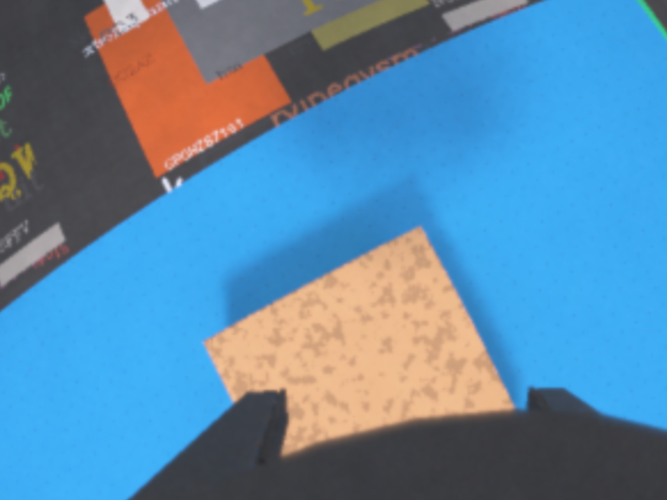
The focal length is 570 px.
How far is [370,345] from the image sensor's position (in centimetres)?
19.3

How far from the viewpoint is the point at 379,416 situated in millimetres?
188

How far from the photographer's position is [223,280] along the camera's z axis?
0.24m

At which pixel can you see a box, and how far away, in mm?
(363, 347), 193 mm

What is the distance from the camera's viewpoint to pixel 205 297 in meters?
0.23

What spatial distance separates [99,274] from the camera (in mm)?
242

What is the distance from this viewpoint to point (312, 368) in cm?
19.3

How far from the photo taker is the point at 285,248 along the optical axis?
0.24 metres

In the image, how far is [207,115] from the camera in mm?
250
